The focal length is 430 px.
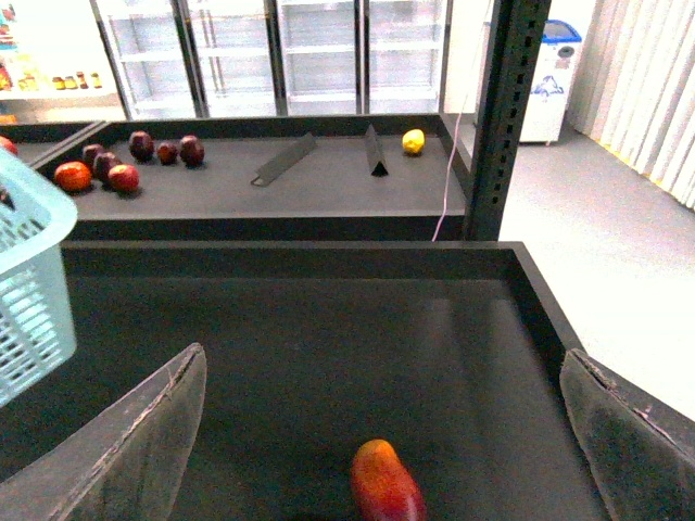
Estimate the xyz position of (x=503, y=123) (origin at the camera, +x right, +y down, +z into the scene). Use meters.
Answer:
(0.246, -0.225, 0.680)

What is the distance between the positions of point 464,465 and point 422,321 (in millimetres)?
261

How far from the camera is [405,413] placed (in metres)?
0.570

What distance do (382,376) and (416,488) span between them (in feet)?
0.628

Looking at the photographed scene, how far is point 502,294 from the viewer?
2.547 feet

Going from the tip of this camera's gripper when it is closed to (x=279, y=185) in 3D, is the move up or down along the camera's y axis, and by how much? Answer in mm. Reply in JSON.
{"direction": "up", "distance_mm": 243}

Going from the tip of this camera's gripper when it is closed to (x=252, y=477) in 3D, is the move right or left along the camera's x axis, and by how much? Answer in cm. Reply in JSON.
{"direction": "left", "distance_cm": 11.8}

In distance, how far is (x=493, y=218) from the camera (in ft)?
2.601

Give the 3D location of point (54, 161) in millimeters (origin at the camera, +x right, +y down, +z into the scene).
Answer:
(-842, -300, 1231)

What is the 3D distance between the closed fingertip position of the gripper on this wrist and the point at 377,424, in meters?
0.488

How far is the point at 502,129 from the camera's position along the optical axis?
0.686 m

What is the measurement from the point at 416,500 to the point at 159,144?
1.434 meters

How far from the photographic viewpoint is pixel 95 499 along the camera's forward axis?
6.2 cm

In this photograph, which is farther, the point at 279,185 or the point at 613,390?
the point at 279,185

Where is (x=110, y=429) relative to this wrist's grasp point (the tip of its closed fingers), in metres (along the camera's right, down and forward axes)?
(-0.047, 0.004, -0.030)

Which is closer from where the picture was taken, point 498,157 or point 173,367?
point 173,367

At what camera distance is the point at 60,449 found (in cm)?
6.5

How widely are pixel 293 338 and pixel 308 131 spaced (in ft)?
3.326

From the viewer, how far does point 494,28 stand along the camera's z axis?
0.633 m

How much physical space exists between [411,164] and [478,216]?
0.527m

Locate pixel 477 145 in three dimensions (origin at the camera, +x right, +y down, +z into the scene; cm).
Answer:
(22.3, -20.7, 74.4)

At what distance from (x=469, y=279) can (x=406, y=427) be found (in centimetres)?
35.6

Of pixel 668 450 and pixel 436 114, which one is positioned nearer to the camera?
pixel 668 450

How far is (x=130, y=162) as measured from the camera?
1381mm

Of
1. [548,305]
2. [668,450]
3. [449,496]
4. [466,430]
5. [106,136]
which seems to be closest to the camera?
[668,450]

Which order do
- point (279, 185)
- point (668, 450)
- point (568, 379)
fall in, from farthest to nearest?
1. point (279, 185)
2. point (568, 379)
3. point (668, 450)

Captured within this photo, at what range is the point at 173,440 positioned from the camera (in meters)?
0.083
